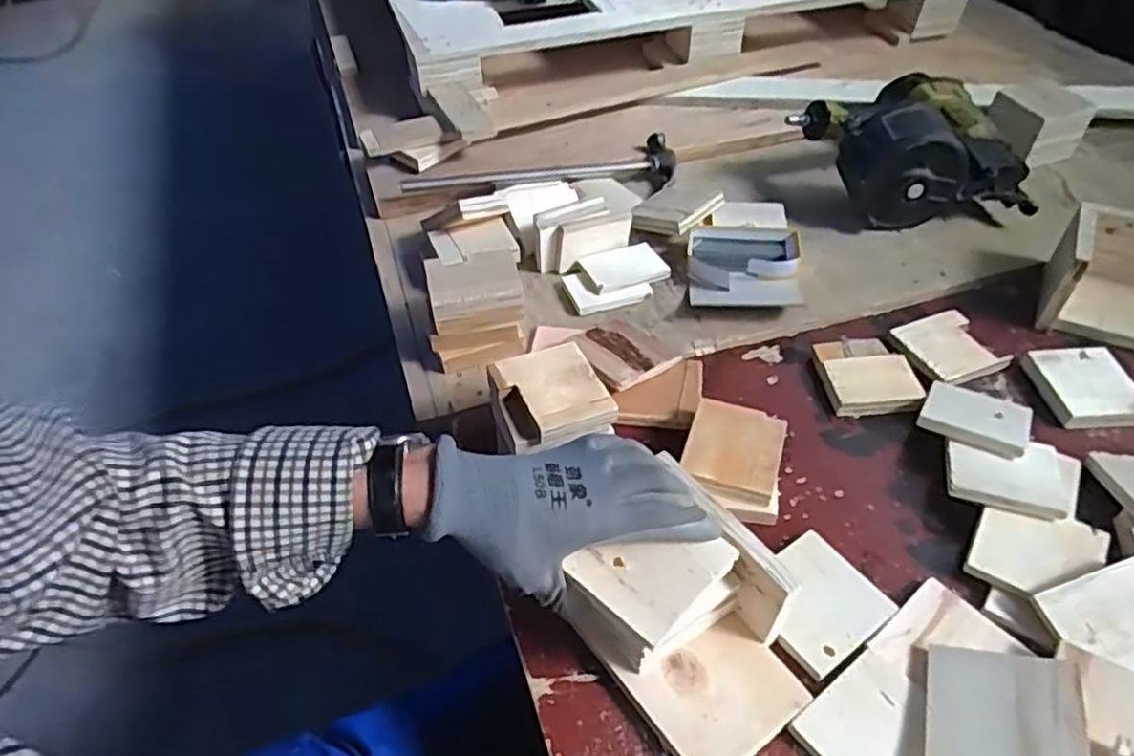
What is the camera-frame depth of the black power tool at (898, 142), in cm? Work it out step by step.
Opposite edges: (788, 118), (1037, 211)
Real span across the view ≈ 33.8 cm
Apparent span = √((1037 − 788)² + (211 − 118)²) = 266 px
Focal length ≈ 700 px
Distance from the camera = focal length × real span / apparent span = 700 × 33.8 / 266 = 88.9 cm
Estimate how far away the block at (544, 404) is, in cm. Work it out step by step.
Opposite edges: (497, 436), (616, 403)
Real span across the view ≈ 10.5 cm
Apparent span = √((616 − 497)² + (436 − 403)²) = 123 px
Distance from the camera = focal length × real span / apparent span = 700 × 10.5 / 123 = 59.8 cm
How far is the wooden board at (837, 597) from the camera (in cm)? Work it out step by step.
Opposite edges: (777, 555), (864, 643)
Real span across the view ≈ 9.7 cm
Apparent span = √((864 − 777)² + (643 − 555)²) = 124 px
Distance from the camera = focal length × real span / apparent span = 700 × 9.7 / 124 = 54.8 cm
